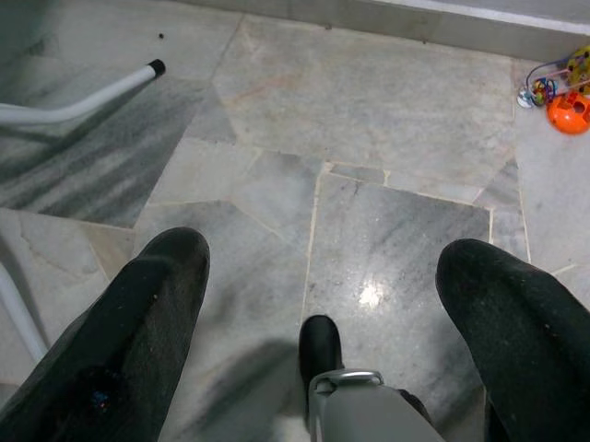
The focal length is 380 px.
The camera's distance to pixel (x=348, y=182) comes out to 70.3 centimetres.
The image puts pixel (x=508, y=242) at a depth of 67.8 centimetres.
Pixel (x=537, y=255) appears at a camera distance of 67.3 centimetres.
The z-distance from the camera to pixel (x=525, y=343) is 6.7 centimetres.
In the comparison between pixel (x=319, y=344) and pixel (x=37, y=103), the closer to the camera is pixel (x=319, y=344).
